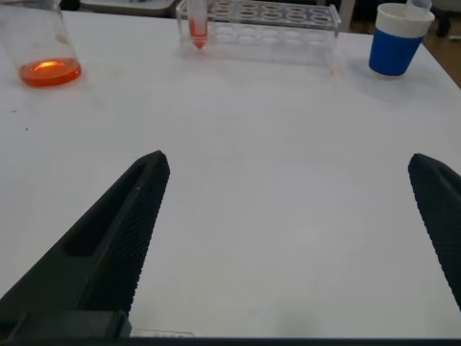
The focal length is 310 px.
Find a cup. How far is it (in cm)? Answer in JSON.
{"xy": [400, 32], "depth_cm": 42.8}
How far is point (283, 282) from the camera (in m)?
0.238
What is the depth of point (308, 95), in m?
0.436
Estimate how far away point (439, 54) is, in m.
2.445
